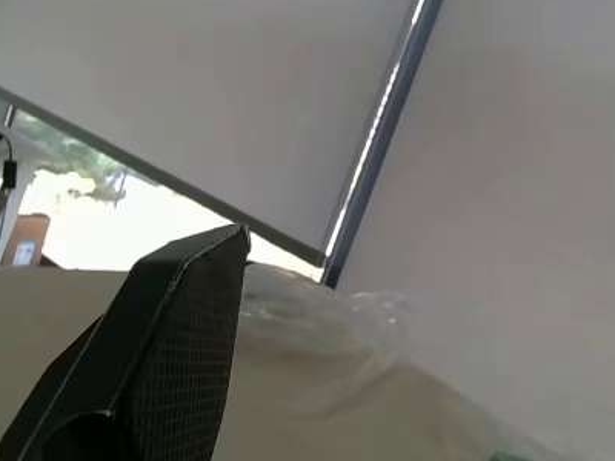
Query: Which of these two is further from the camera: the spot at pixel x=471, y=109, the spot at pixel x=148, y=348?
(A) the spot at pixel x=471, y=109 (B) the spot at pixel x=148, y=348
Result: (A)
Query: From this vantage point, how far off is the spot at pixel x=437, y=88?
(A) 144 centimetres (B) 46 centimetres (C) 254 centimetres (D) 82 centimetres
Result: (D)
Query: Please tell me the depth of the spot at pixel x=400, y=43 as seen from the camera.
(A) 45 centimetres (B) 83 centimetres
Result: (B)
